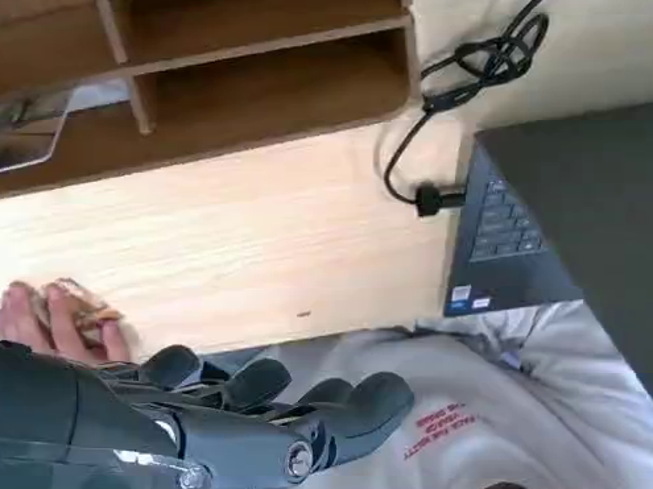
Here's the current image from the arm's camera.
Query: In this picture, how far from the camera is the tray at x=251, y=74?
Result: approximately 23.0 centimeters
Query: Tell me the distance from the viewpoint to point x=643, y=219.
Result: approximately 31.9 centimeters
Query: Given point x=116, y=36 and point x=342, y=355, return the one farther from the camera.
Result: point x=342, y=355
Query: What's the extra depth of point x=61, y=314 beyond point x=550, y=54?
Result: approximately 13.6 centimeters
